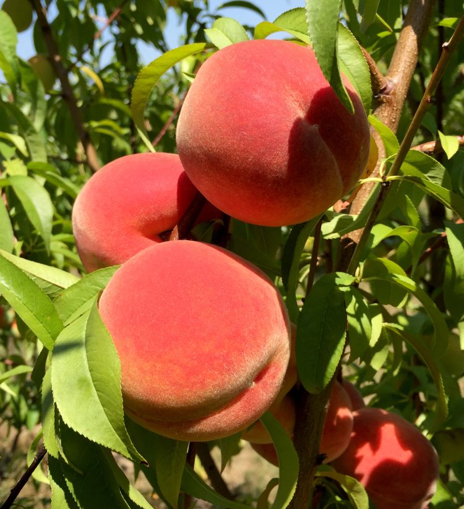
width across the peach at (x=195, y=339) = 7.9 centimeters
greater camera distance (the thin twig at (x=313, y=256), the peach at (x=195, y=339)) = The thin twig
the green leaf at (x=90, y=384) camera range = 31.4 centimeters
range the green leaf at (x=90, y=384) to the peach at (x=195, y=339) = 4.2 centimeters
